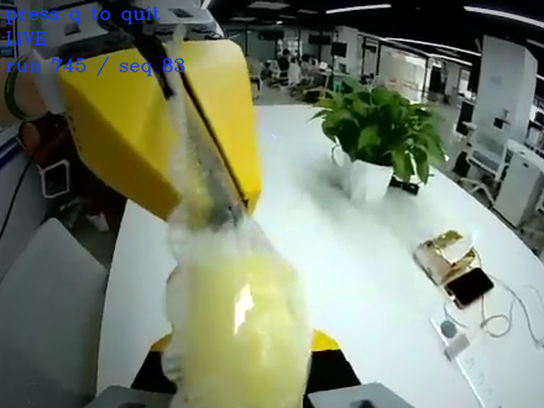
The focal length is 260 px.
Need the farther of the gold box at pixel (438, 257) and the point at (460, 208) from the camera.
the point at (460, 208)
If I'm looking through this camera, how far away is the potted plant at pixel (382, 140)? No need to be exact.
58 cm
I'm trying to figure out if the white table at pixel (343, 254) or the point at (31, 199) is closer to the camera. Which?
the white table at pixel (343, 254)
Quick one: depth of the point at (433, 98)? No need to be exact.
475 cm
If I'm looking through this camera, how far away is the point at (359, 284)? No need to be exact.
47 cm
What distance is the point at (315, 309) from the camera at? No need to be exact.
42 cm
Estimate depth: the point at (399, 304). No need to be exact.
43 cm
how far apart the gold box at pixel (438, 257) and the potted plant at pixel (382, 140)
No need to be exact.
30 cm
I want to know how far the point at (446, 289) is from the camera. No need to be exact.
45 cm
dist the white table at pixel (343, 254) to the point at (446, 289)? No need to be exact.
26 cm
